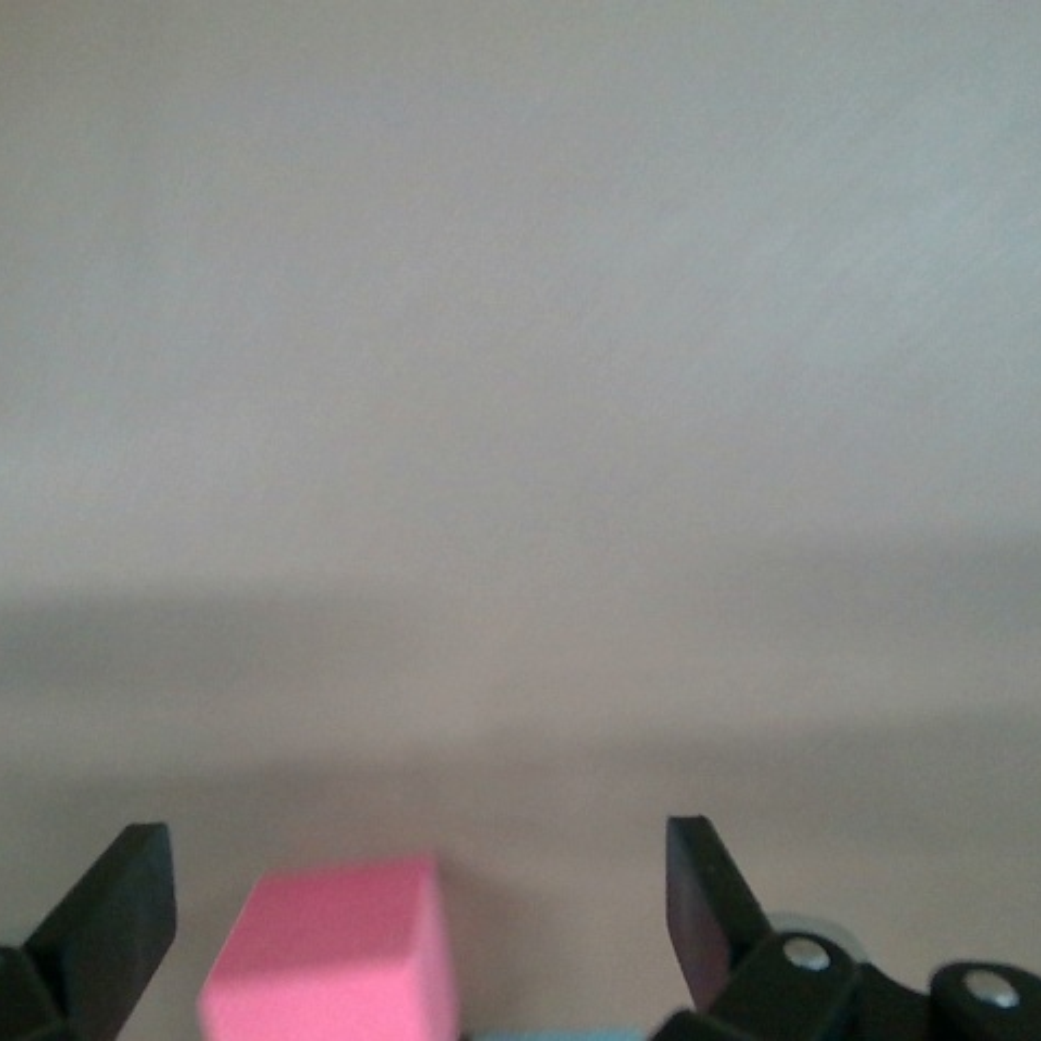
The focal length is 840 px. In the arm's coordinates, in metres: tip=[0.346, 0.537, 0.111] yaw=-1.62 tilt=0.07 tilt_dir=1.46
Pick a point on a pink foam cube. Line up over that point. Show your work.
Pink foam cube: at (330, 979)
Spot straight below the gripper: (463, 666)
Error right in the image ≈ -0.033 m
Error up in the image ≈ -0.069 m
Image right, in the arm's axes = (cos(yaw), sin(yaw)) = (cos(-1.62), sin(-1.62)) = (-0.049, -0.999)
Image up, in the arm's axes = (-sin(yaw), cos(yaw)) = (0.999, -0.049)
Move = error right × image right + error up × image up = -0.033 × (-0.049, -0.999) + (-0.069) × (0.999, -0.049) = (-0.067, 0.036) m
Goal = tip + move = (0.346, 0.537) + (-0.067, 0.036) = (0.279, 0.573) m
Distance to move = √((-0.067)² + 0.036²) = 0.076 m
Lined up before the move (within 0.02 m)? 0.076 ≥ 0.02, so no
